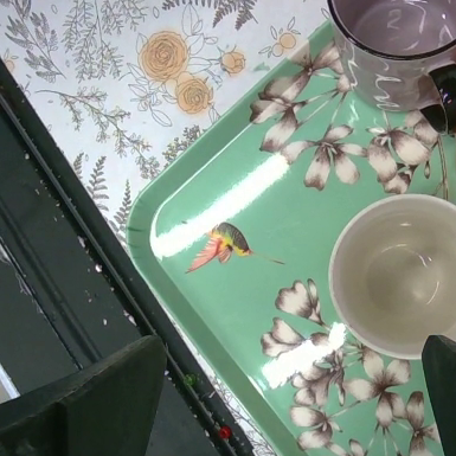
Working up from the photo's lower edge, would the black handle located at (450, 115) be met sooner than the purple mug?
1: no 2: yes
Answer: 2
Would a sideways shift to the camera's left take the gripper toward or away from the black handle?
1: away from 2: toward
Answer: 1
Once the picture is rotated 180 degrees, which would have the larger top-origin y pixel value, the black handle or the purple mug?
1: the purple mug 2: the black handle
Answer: 1
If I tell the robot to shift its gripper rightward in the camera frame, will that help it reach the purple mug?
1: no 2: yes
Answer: 2
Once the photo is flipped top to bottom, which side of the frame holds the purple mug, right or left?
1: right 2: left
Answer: 1
